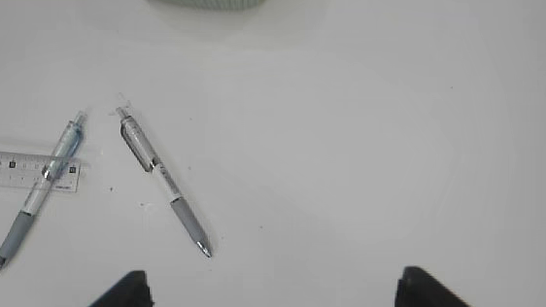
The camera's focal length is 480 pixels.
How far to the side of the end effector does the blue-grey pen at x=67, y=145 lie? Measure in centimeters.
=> left 17 centimeters
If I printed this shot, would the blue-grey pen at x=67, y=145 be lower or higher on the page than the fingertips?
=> higher
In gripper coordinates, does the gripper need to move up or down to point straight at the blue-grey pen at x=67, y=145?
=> down
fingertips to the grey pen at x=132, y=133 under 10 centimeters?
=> no
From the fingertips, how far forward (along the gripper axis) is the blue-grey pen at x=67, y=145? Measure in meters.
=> 0.29 meters
